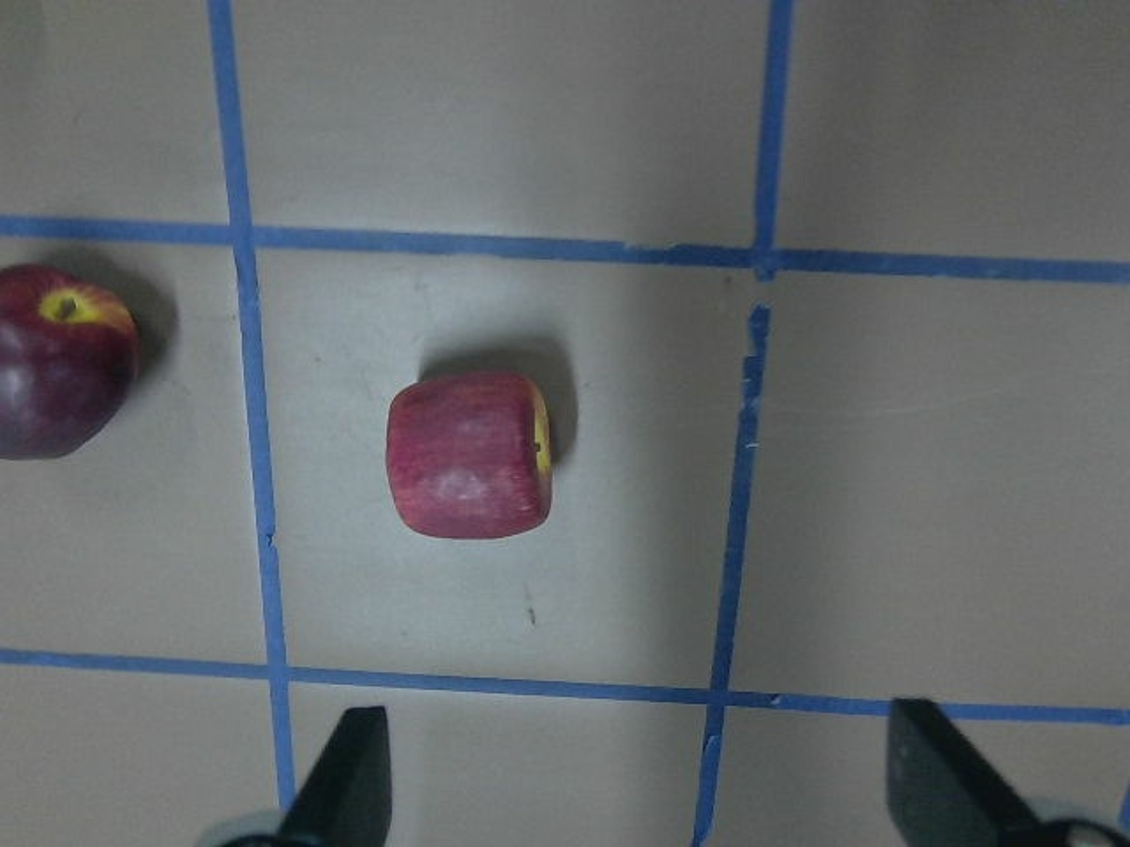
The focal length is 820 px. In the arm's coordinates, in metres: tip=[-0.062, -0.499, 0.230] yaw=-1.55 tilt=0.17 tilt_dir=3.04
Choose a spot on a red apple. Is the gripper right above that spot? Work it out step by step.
Red apple: at (67, 334)
Going straight down, the gripper lands at: (608, 402)
Gap right in the picture: about -0.227 m
Gap up in the picture: about 0.047 m
Picture right, in the arm's axes = (cos(yaw), sin(yaw)) = (cos(-1.55), sin(-1.55)) = (0.021, -1.000)
Picture up, in the arm's axes = (-sin(yaw), cos(yaw)) = (1.000, 0.021)
Move = gap right * picture right + gap up * picture up = -0.227 * (0.021, -1.000) + 0.047 * (1.000, 0.021) = (0.042, 0.228) m
New position = tip + move = (-0.062, -0.499) + (0.042, 0.228) = (-0.020, -0.271) m
Distance to move = sqrt(0.042^2 + 0.228^2) = 0.232 m
Lined up (within 0.02 m)? 0.232 >= 0.02, so no
